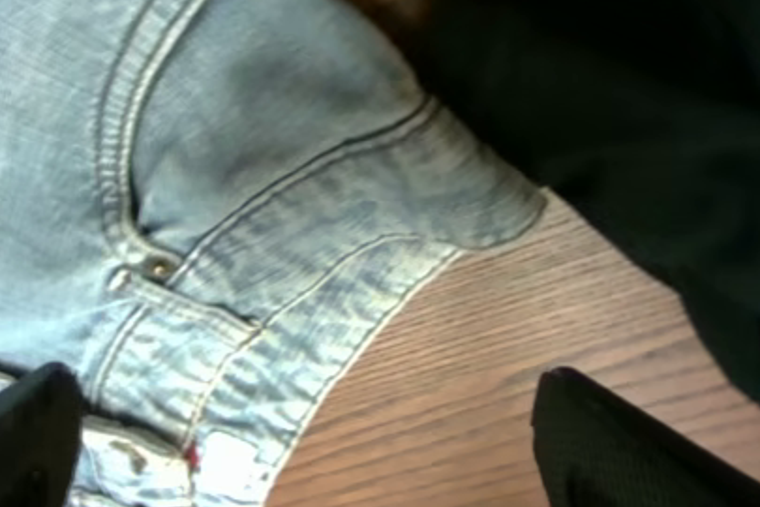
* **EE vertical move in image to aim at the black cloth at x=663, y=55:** up
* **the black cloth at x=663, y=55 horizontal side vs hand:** right
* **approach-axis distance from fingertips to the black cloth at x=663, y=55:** 50mm
